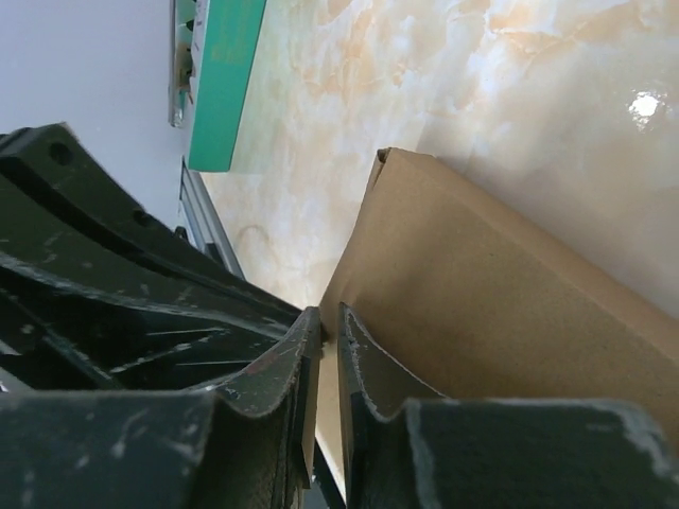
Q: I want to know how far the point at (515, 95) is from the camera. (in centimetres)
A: 13.0
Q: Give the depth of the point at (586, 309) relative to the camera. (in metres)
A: 0.089
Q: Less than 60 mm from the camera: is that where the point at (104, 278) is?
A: No
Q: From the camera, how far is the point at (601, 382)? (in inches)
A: 3.4
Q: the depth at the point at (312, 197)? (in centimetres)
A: 25.7
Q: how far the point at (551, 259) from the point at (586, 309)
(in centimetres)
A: 1.6
